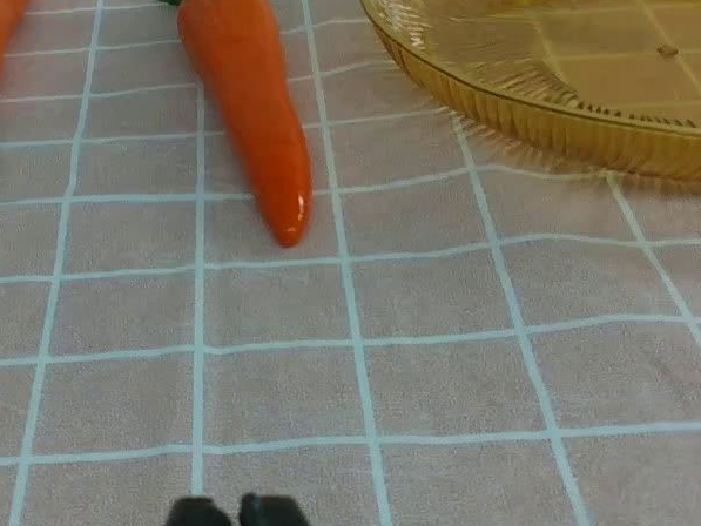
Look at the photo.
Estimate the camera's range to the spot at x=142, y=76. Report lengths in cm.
44.4 centimetres

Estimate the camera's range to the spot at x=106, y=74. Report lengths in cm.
44.6 centimetres

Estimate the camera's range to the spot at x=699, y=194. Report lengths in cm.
37.8 centimetres

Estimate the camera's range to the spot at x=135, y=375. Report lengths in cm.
30.8 centimetres

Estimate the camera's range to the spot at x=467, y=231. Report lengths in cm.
36.3 centimetres

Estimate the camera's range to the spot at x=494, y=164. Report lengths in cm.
39.3 centimetres

